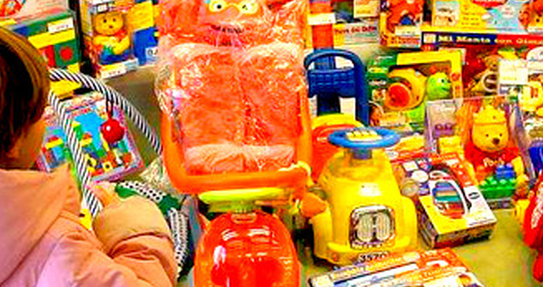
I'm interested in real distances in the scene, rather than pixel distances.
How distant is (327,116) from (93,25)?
2.54 feet

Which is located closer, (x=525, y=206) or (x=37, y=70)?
(x=37, y=70)

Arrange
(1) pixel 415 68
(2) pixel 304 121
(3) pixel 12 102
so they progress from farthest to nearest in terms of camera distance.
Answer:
(1) pixel 415 68 > (2) pixel 304 121 > (3) pixel 12 102

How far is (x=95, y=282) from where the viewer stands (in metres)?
1.28

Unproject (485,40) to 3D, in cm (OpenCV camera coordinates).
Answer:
(75, -36, 350)

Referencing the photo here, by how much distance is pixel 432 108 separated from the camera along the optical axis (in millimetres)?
3254

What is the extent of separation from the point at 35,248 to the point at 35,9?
6.27ft

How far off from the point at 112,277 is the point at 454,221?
1820 millimetres

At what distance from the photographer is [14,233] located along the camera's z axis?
124cm

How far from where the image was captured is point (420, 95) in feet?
11.3

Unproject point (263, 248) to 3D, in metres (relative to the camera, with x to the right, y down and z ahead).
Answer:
(-0.02, 0.27, 2.56)

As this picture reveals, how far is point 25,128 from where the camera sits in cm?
126

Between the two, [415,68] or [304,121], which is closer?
[304,121]

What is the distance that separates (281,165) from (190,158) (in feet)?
0.77

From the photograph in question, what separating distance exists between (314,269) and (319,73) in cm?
64

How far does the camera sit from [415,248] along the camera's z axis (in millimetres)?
2879

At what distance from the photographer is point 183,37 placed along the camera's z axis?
287cm

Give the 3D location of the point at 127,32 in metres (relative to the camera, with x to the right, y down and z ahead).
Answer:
(-0.46, -0.35, 3.23)

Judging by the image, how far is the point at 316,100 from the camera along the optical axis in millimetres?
3161

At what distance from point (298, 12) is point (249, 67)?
0.79 feet

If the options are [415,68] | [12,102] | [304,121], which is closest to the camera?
[12,102]

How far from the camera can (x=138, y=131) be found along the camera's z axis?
3465 mm

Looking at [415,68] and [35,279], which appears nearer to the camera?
[35,279]
